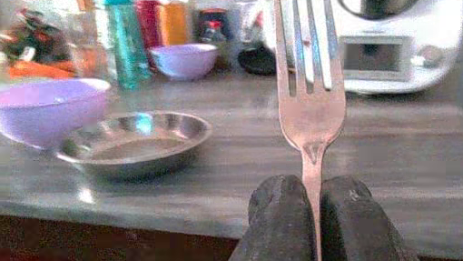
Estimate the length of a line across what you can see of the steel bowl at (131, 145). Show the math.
Real size ≈ 15.0 cm
Opposite edges: (56, 151), (205, 140)
Size in pixels = √((205 − 56)² + (151 − 140)²) = 149 px
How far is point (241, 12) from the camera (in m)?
0.88
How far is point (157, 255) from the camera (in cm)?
33.8
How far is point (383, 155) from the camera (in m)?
0.41
